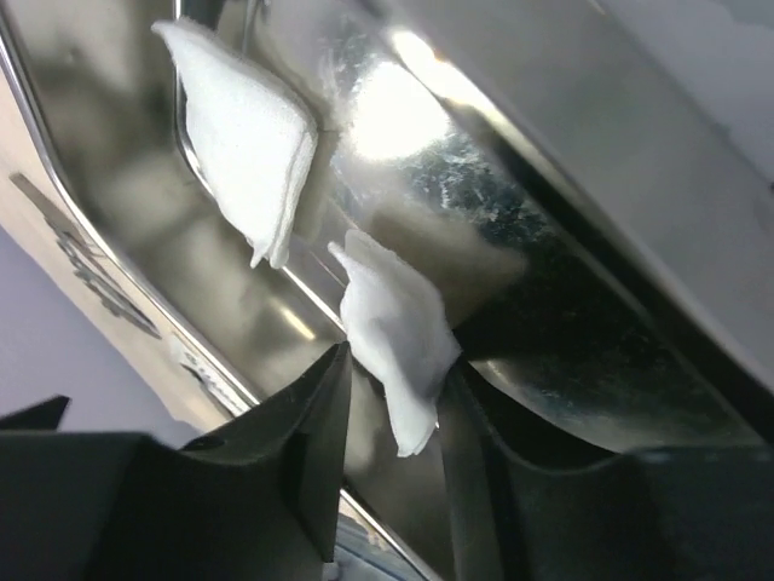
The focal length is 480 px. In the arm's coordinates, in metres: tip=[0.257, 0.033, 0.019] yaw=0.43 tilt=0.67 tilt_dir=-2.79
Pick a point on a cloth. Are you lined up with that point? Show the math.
Cloth: pixel (393, 317)
Where the gripper would land if lowered vertically: (409, 337)
Gap right in the picture: about 0.005 m (measured in the arm's xy plane; from this camera angle, the point appears left of the landing spot)
Gap up in the picture: about 0.025 m
Picture right, in the arm's axes = (cos(yaw), sin(yaw)) = (cos(0.43), sin(0.43)) = (0.909, 0.417)
Picture up, in the arm's axes = (-sin(yaw), cos(yaw)) = (-0.417, 0.909)
Move = gap right * picture right + gap up * picture up = 0.005 * (0.909, 0.417) + 0.025 * (-0.417, 0.909) = (-0.006, 0.025) m
New position = tip + move = (0.257, 0.033) + (-0.006, 0.025) = (0.251, 0.058) m
Distance to move = sqrt((-0.006)^2 + 0.025^2) = 0.026 m
Lined up (within 0.02 m)? 0.026 >= 0.02, so no
